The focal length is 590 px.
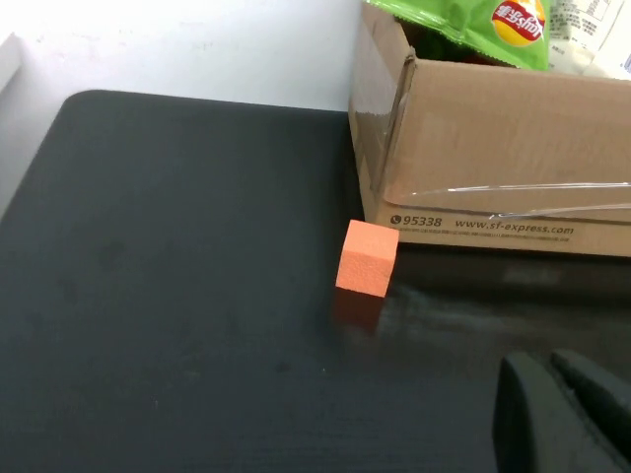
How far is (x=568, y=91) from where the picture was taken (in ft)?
1.20

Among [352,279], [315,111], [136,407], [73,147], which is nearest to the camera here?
[136,407]

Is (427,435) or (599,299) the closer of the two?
(427,435)

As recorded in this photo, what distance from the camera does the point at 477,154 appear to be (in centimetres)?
39.5

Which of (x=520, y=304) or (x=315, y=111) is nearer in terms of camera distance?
(x=520, y=304)

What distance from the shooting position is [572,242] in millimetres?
461

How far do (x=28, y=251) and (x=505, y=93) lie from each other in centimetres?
32.5

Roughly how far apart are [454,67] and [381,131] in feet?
0.27

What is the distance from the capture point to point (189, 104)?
22.71 inches

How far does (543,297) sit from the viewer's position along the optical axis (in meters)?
0.43

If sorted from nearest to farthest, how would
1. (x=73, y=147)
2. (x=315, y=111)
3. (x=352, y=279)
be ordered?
1. (x=352, y=279)
2. (x=73, y=147)
3. (x=315, y=111)

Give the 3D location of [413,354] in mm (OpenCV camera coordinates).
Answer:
(64, 69, 376)

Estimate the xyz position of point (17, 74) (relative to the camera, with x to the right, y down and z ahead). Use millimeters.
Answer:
(-282, -163, 575)

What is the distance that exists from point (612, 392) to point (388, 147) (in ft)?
1.05

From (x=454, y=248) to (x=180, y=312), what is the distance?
0.21 m

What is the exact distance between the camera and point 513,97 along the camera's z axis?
366 mm

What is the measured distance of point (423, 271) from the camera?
0.44 meters

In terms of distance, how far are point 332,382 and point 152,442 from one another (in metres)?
0.11

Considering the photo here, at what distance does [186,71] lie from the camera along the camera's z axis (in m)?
0.58

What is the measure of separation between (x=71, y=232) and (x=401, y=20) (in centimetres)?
28.8

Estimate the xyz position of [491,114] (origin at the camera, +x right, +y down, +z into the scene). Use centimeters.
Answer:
(11.2, -8.1, 37.4)

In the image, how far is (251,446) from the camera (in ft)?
1.03
